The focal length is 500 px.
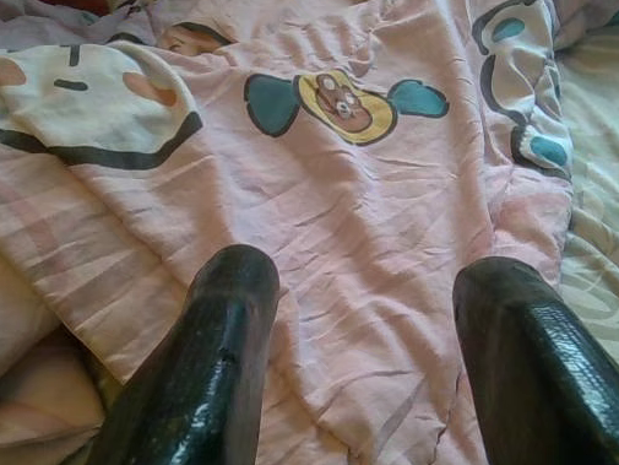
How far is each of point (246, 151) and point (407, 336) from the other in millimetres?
160

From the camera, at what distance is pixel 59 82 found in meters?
0.282

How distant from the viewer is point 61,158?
0.860ft

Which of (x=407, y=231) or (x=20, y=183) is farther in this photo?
(x=407, y=231)

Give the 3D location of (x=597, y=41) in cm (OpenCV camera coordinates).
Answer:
(30.1, -20.0, 50.8)

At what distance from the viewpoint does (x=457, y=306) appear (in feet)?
0.348

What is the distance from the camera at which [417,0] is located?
43.7cm

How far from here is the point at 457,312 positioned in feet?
0.349

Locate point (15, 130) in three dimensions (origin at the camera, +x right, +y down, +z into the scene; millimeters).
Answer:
(-152, -52, 264)

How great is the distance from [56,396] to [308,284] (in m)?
0.139

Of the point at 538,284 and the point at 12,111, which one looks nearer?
the point at 538,284

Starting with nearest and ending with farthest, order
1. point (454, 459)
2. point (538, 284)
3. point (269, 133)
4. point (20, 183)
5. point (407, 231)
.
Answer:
point (538, 284), point (454, 459), point (20, 183), point (407, 231), point (269, 133)

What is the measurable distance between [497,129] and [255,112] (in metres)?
0.177

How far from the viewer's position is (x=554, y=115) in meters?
0.389

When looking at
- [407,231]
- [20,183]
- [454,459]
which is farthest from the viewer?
[407,231]

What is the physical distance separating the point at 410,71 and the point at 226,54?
0.151 metres

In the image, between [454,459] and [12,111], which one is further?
[12,111]

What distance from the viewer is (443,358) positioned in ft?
0.827

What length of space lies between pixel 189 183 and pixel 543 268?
0.208 meters

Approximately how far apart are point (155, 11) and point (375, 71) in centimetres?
26.6

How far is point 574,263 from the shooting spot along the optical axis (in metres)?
0.302

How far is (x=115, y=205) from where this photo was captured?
0.850 feet

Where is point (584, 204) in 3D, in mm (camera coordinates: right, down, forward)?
(196, -20, 345)
